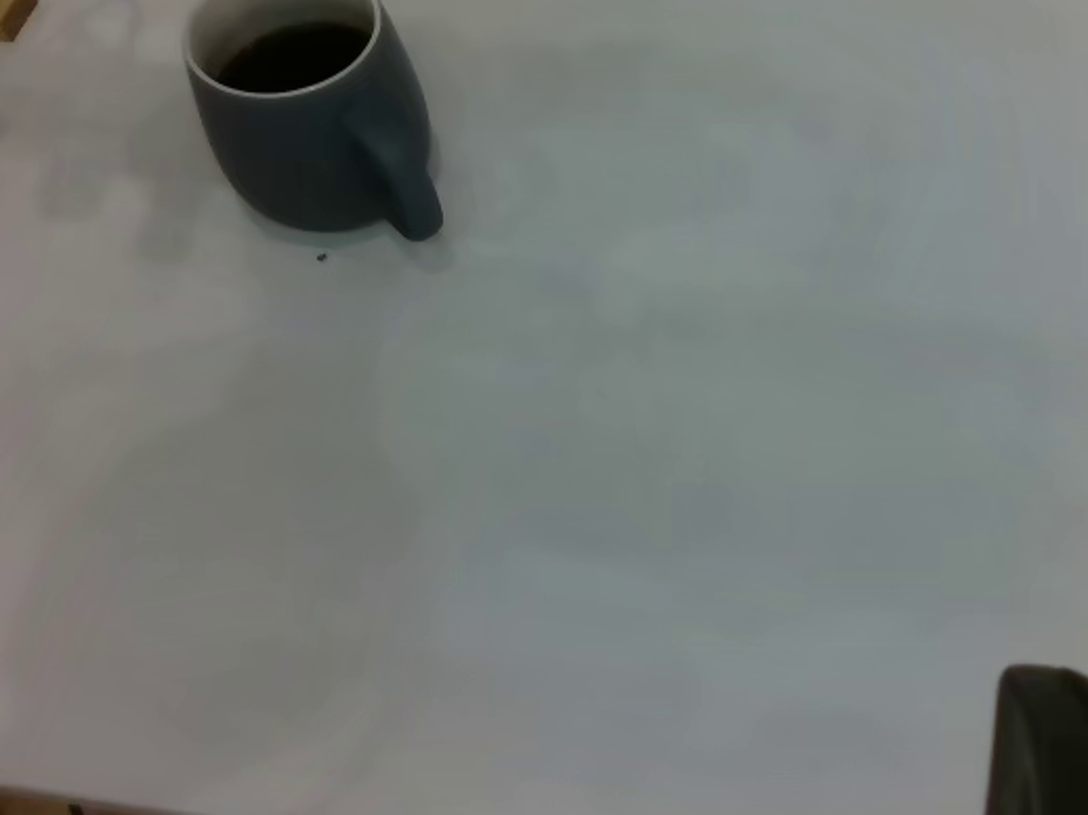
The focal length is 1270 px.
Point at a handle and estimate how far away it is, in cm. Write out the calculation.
Pixel: (416, 215)
Edges: (363, 99), (427, 238)
Size in the image = sqrt((427 - 363)^2 + (238 - 99)^2) = 153 px
Actual size: about 7.0 cm
Distance from the camera = focal length * actual size / size in the image = 1270 * 7.0 / 153 = 58.1 cm
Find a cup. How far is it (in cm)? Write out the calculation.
Pixel: (324, 154)
Edges: (209, 138), (418, 84)
Size in the image = sqrt((418 - 209)^2 + (138 - 84)^2) = 216 px
Actual size: about 9.1 cm
Distance from the camera = focal length * actual size / size in the image = 1270 * 9.1 / 216 = 53.5 cm
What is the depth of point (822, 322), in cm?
56.5
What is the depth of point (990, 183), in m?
0.605
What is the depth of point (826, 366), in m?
0.553
